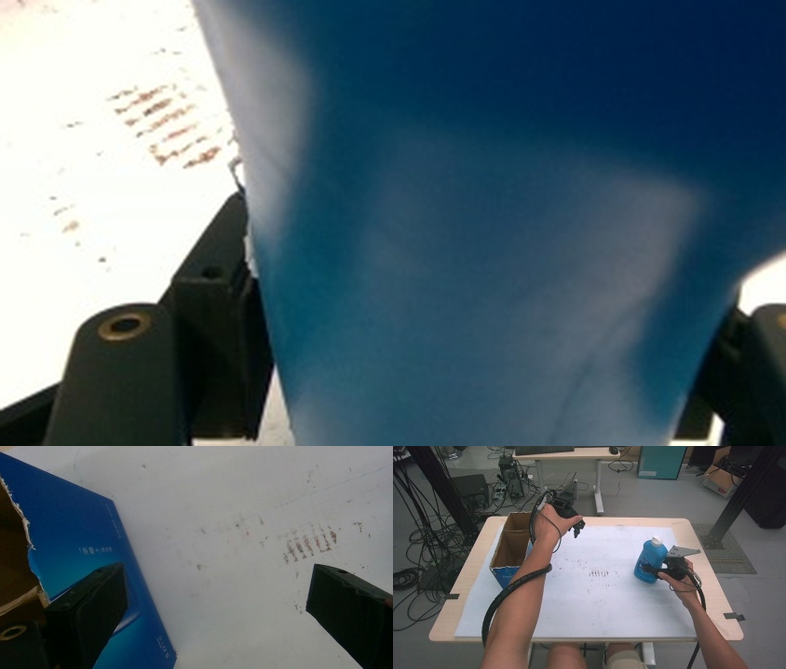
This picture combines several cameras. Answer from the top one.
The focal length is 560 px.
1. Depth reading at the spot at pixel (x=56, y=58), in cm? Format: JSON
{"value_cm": 27.7}
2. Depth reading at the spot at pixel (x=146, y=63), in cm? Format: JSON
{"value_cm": 27.2}
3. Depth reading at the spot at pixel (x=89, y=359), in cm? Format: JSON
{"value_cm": 6.4}
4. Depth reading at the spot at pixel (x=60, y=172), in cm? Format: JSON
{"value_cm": 21.9}
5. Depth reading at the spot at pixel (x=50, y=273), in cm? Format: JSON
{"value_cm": 18.6}
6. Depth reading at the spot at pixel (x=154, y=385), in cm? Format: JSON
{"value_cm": 6.1}
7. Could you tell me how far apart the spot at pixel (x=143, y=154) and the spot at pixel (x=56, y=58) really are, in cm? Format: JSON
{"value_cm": 10.3}
